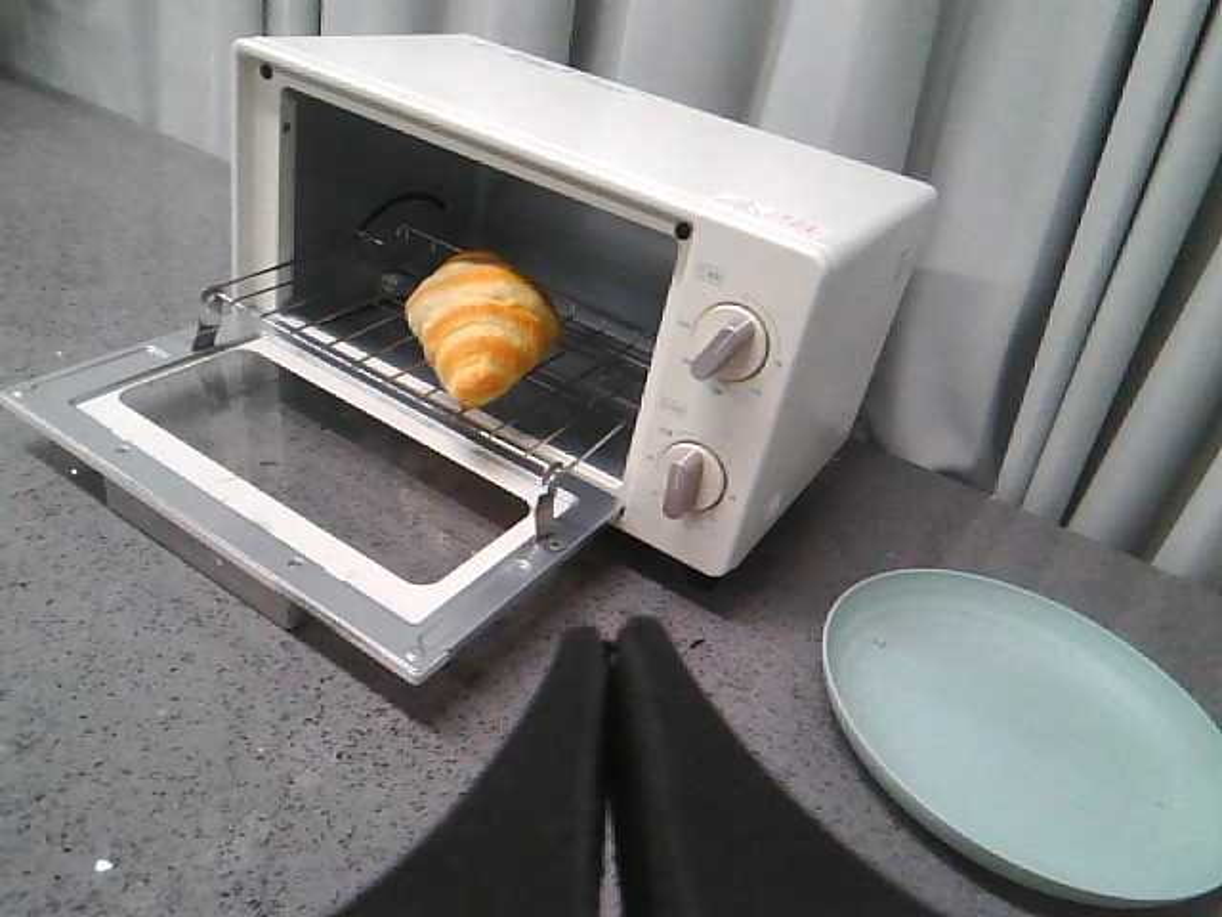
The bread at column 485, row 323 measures 7.2 centimetres across.
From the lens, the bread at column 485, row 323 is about 49.0 centimetres away.
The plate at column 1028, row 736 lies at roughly 46.0 centimetres from the camera.
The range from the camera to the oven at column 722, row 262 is 41.4 centimetres.
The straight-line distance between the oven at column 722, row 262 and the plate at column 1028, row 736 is 27.5 centimetres.
